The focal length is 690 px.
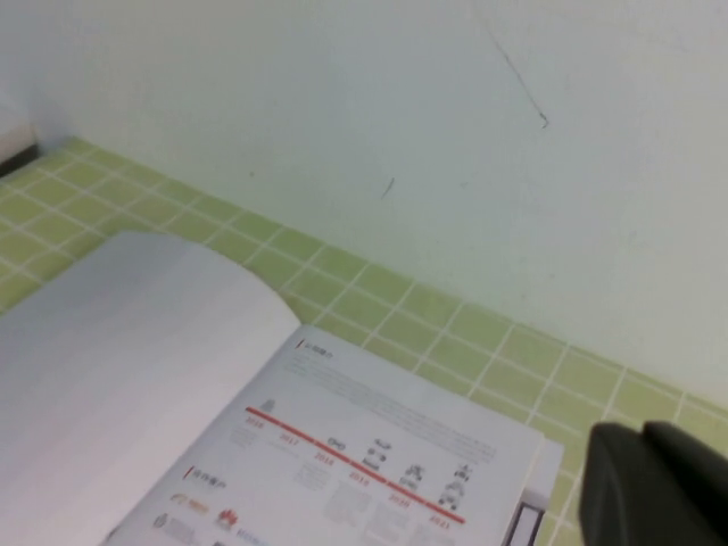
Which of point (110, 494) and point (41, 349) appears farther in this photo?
point (41, 349)

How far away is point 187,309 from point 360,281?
0.506ft

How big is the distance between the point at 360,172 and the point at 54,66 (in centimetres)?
36.0

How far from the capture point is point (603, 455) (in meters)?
0.11

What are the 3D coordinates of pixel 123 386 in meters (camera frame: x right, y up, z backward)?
(-0.176, -0.073, -0.513)

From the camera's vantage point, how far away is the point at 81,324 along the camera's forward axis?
0.55 meters

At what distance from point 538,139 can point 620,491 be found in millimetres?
425

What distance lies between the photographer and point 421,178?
1.845 feet

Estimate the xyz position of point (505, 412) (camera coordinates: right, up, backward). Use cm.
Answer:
(11.1, -9.6, -53.1)

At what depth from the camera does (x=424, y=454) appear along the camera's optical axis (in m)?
0.49

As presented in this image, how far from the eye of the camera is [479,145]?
516 mm

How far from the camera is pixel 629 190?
1.567 ft

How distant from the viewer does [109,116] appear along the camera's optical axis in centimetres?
72.0

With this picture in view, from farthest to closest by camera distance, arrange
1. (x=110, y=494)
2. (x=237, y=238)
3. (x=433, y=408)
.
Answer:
(x=237, y=238), (x=433, y=408), (x=110, y=494)

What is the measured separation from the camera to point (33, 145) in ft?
2.65

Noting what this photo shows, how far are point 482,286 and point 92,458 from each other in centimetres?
33.8

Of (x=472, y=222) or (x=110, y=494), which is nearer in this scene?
(x=110, y=494)

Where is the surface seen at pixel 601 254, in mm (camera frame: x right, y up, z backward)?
(181, 25, -523)

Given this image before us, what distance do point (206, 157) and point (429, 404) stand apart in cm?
33.7

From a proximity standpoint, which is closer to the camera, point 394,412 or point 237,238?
point 394,412

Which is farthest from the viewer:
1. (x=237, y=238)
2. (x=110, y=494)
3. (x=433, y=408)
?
(x=237, y=238)

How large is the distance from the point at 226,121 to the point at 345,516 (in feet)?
1.22

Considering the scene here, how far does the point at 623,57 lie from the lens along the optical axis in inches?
16.58
